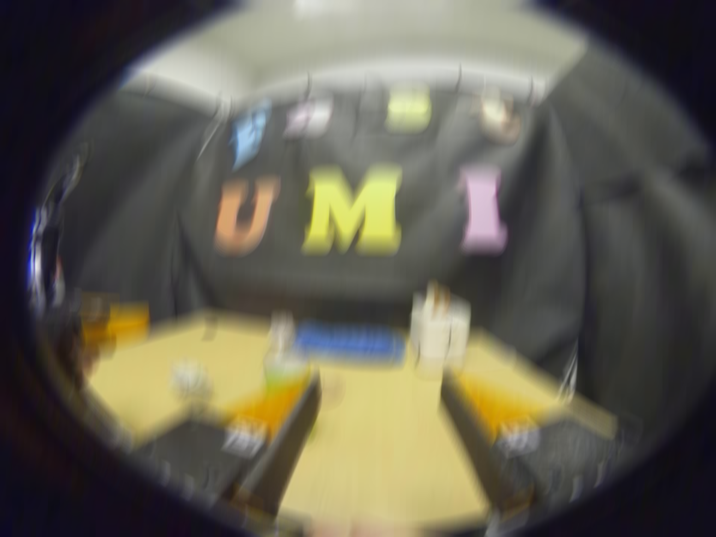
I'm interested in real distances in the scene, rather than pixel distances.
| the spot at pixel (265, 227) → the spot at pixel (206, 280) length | 426 millimeters |
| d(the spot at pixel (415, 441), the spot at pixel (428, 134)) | 1095 millimeters |
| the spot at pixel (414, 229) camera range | 783 millimeters |
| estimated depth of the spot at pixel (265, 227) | 907 millimeters |
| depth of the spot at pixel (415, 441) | 264 millimeters |
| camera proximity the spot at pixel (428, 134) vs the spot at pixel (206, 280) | the spot at pixel (428, 134) |
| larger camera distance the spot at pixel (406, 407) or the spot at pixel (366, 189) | the spot at pixel (366, 189) |
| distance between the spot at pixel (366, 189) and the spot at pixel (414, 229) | 243 millimeters |
